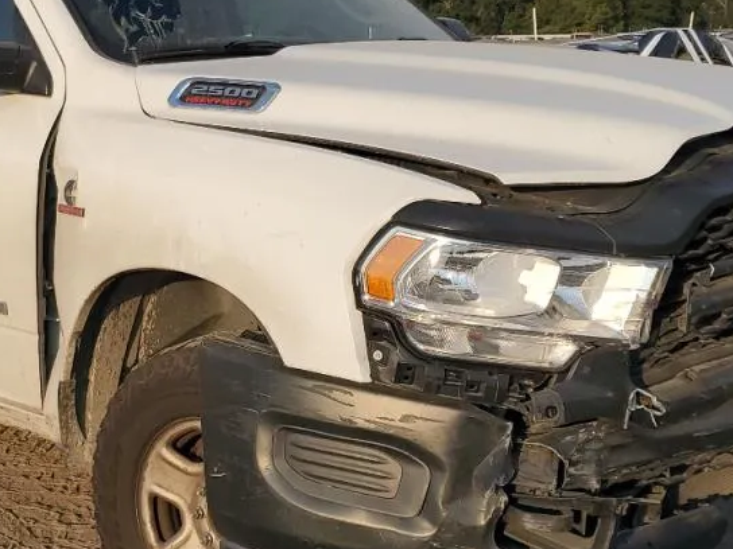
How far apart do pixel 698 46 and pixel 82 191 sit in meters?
15.2

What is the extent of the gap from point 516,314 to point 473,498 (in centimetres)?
36

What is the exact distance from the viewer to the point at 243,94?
3.21 metres

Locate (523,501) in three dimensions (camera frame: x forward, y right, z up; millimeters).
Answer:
(2635, 302, -442)

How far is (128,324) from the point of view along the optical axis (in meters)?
3.40

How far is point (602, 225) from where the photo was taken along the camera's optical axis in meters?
2.65

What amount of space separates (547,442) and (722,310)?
552mm

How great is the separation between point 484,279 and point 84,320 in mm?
1209

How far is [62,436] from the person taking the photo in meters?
3.55

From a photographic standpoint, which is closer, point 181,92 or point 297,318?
point 297,318

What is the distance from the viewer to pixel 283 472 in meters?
2.75

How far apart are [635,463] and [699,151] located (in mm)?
721

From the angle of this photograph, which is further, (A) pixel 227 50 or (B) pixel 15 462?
(B) pixel 15 462

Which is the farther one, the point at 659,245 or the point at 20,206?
the point at 20,206

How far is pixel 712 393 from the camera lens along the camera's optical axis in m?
2.82

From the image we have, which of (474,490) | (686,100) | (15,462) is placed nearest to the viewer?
(474,490)

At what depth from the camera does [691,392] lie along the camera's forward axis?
9.17 feet

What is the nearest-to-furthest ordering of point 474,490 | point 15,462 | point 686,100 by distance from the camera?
point 474,490 → point 686,100 → point 15,462

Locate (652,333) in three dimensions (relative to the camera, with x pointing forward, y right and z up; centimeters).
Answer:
(273, 57, -12)

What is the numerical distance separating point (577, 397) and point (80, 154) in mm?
1438

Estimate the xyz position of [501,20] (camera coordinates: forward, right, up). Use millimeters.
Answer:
(73324, 7178, 13658)

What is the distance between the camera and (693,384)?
2.83m

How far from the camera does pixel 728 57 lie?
59.8 ft
